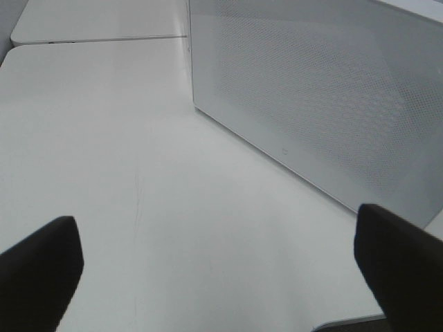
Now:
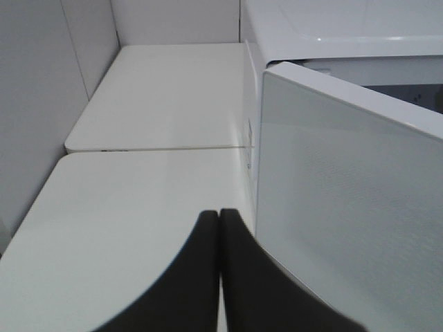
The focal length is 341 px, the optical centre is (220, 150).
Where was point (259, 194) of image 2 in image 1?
[193, 60]
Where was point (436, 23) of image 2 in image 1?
out of view
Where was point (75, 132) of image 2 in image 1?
[19, 27]
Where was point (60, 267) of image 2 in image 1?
[27, 134]
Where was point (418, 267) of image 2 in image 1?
[298, 88]
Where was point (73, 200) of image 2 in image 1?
[28, 85]
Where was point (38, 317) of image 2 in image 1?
[15, 168]
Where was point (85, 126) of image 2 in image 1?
[28, 21]
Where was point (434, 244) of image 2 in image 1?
[305, 66]
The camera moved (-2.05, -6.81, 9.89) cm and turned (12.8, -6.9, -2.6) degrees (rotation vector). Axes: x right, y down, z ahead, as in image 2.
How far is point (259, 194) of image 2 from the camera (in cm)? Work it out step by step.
In image 1: (193, 60)
Lens distortion: small
Without the rotation = (193, 60) rotated by (-12.8, 6.9, 2.6) degrees = (237, 138)
Shift in y = 138 - 194 = -56 px
Pixels from centre = 138 - 150 = -12 px
Depth = (focal length * move down - pixels from centre * move ahead) / shift = (341 * (-6.81) - (-12) * 9.89) / (-56) = (-2322.21 - (-118.68)) / (-56) = -2203.53 / (-56) = 39.3 cm
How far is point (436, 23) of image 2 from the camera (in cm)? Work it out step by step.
In image 1: out of view, so can't triangulate
Estimated depth: about 35.9 cm
